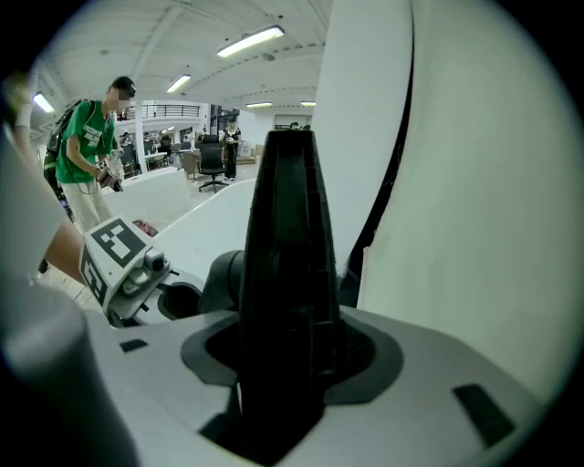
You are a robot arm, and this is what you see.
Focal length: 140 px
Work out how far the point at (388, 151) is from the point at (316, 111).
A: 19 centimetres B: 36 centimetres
A

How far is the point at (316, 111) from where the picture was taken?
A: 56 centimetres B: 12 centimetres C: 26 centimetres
C

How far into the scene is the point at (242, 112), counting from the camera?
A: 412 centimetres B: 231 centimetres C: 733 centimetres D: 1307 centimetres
A

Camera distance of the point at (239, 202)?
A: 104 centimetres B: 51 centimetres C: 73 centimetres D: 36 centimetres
A

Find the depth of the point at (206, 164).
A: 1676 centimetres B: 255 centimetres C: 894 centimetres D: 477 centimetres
B

